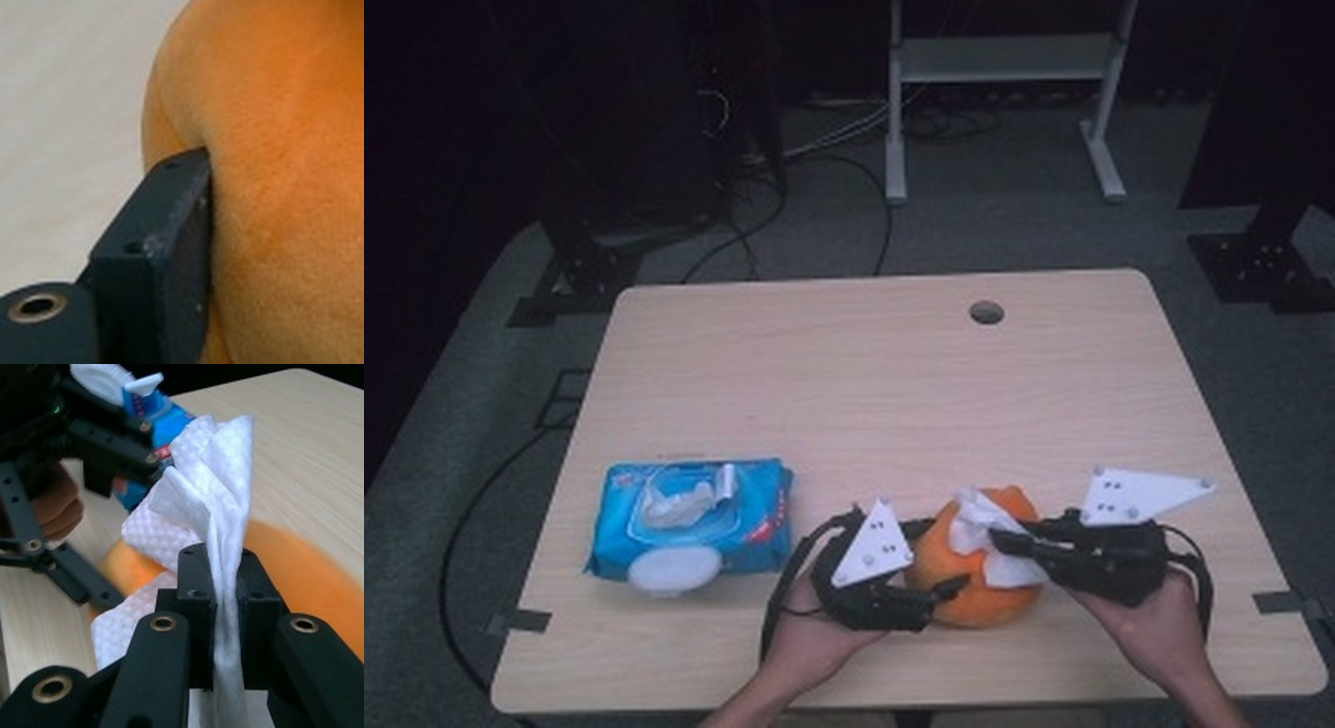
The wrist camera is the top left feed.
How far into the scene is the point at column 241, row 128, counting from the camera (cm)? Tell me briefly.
9.0 centimeters or so.

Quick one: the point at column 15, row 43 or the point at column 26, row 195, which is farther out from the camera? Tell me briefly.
The point at column 15, row 43 sits farther back.

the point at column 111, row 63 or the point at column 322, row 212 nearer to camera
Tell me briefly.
It looks like the point at column 322, row 212 is nearer.

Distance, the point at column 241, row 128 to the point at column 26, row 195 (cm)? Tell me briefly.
Somewhere around 18.8 centimeters.

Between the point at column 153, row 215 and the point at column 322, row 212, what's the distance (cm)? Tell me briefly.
I'd say 2.2 centimeters.

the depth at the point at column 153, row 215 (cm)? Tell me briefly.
About 7.7 centimeters from the camera.

